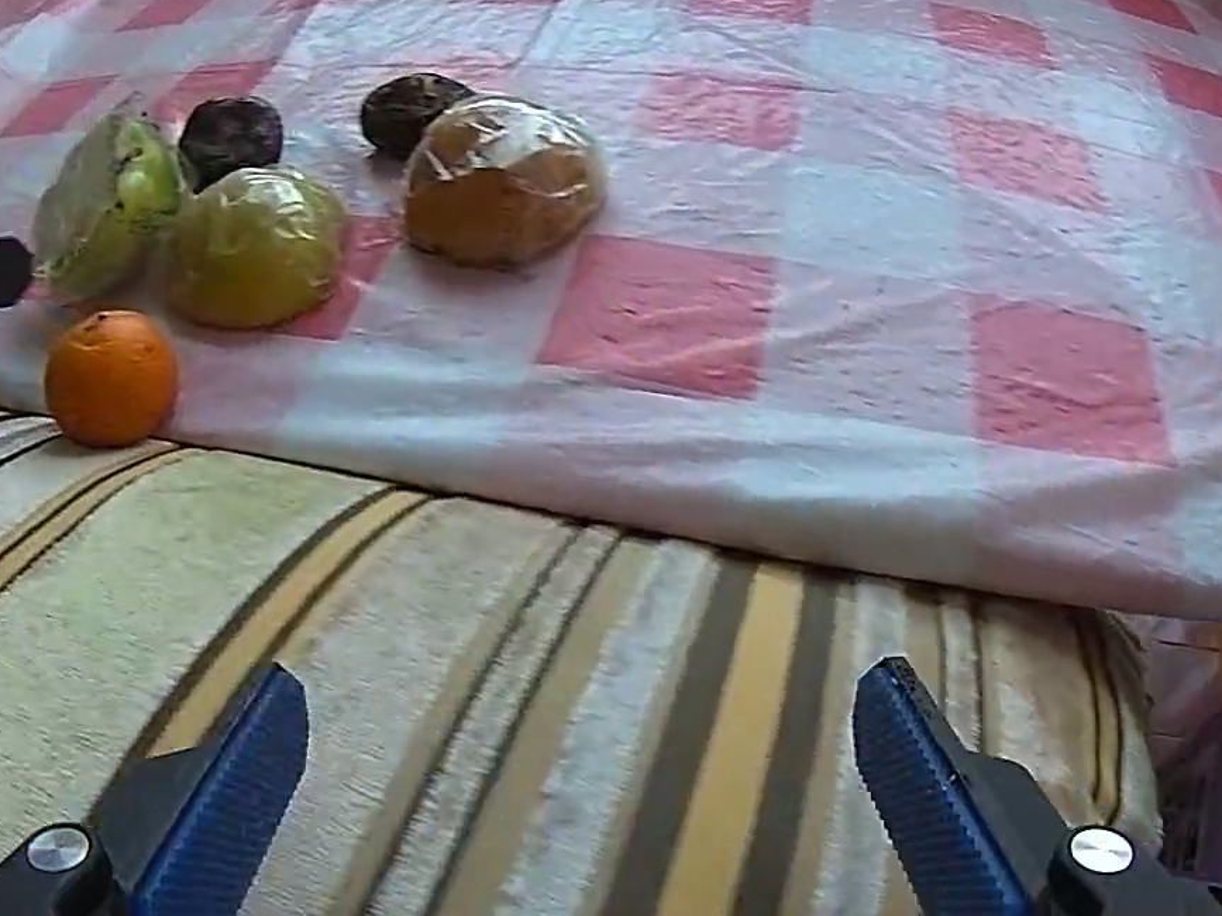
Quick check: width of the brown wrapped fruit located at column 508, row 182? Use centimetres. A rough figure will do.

6 centimetres

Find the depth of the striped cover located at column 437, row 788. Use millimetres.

128 millimetres

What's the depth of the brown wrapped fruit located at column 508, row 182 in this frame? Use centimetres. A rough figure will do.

23 centimetres

